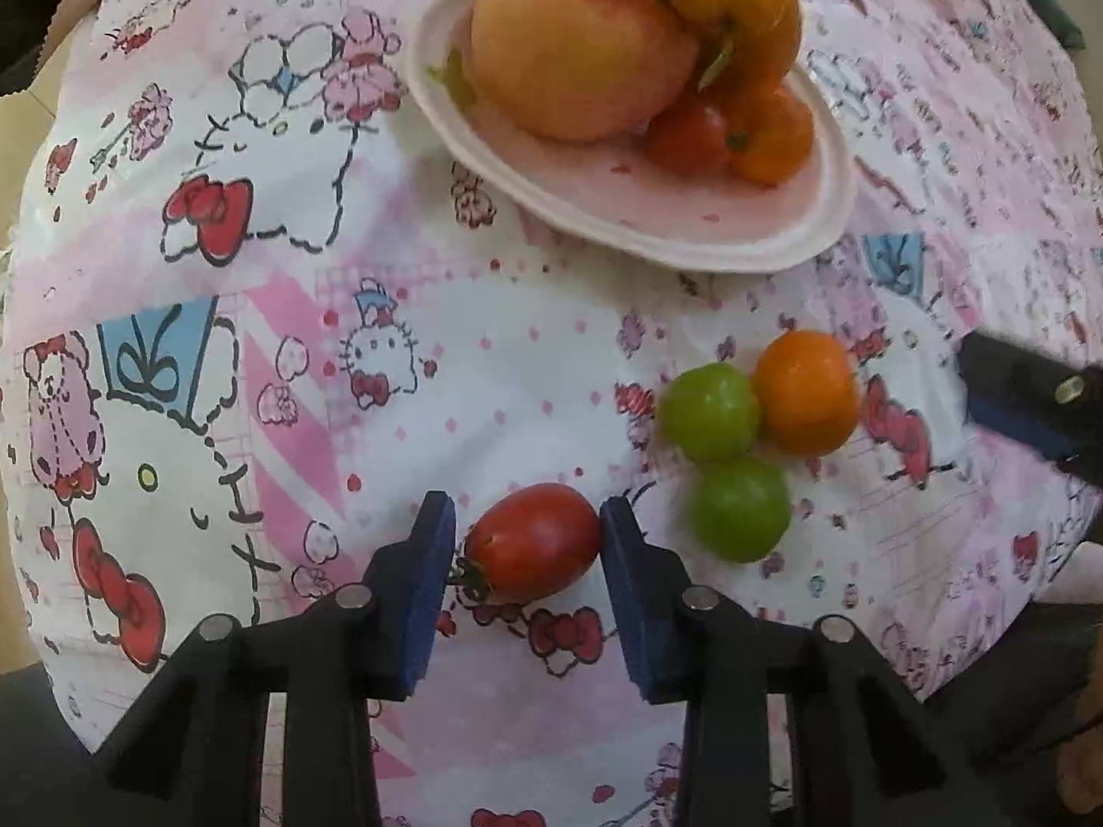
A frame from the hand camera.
Toward which side of the frame must the apple be moved to get to the pink plate at (751, 234)? Say left or right. Format: JSON
Answer:
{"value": "right"}
The apple is the target. Which way does the small orange at (805, 391) have to move in the image to reach it, right or left? Format: JSON
Answer:
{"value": "left"}
Using the small orange at (805, 391) as the anchor, say whether the red oval tomato at (534, 540) is right or left of it in the image. Format: JSON
Answer:
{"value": "left"}
Compared to the apple, which way vertically is the red oval tomato at (534, 540) in the image, down or up? Format: JSON
Answer:
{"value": "down"}
Using the pink plate at (751, 234) as the origin, is the apple up or down along the image's vertical axis? Format: JSON
Answer:
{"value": "up"}
